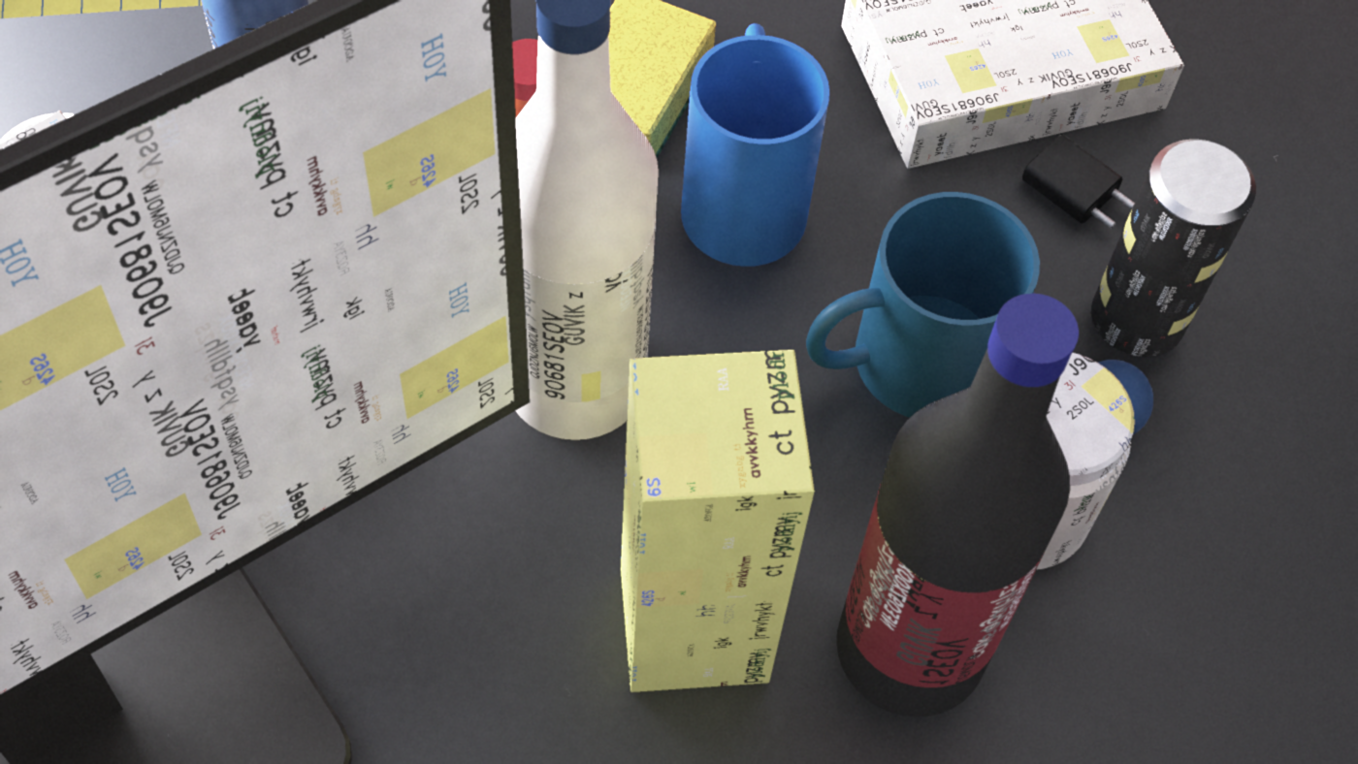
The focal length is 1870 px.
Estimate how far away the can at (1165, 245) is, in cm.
93.5
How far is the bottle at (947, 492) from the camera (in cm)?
75.6
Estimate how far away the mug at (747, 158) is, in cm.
105.7
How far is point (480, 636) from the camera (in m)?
0.93
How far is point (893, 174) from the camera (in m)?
1.09
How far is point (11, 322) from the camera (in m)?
0.61
